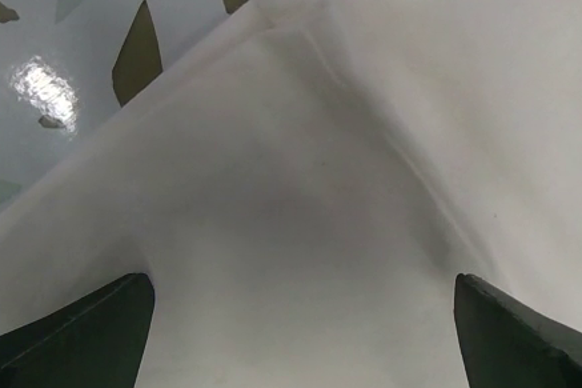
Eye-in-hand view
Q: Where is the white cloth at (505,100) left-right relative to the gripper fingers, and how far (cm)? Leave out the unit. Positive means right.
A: 6.1
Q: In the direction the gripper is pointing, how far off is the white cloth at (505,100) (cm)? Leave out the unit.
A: 4.3
